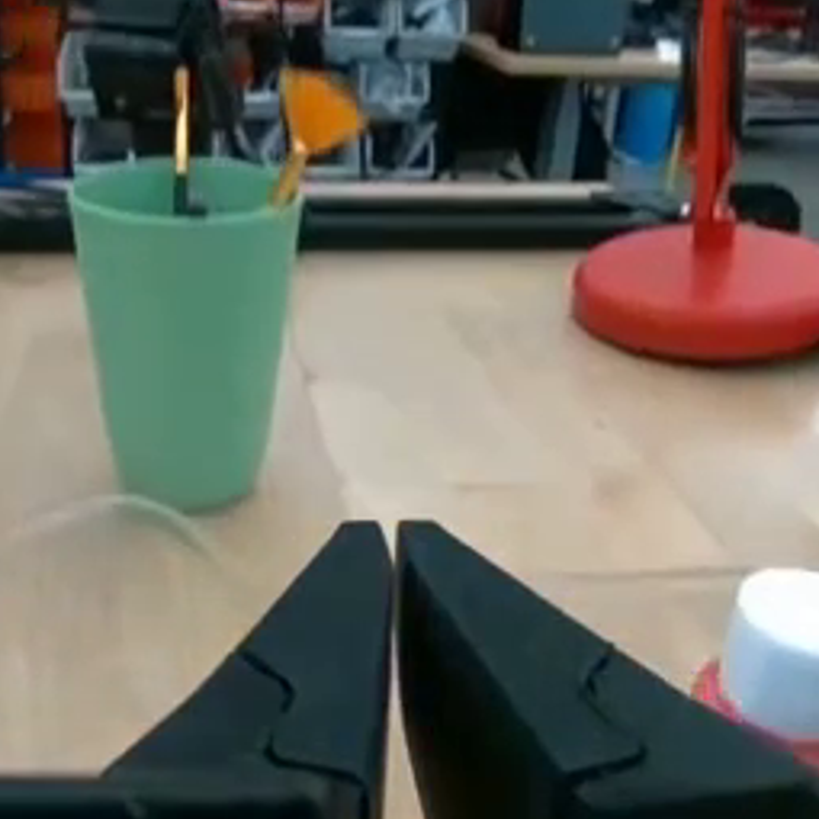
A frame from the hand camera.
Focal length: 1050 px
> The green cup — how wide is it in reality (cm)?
6.9
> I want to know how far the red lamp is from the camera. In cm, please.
55.7
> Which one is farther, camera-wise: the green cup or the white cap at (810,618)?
green cup
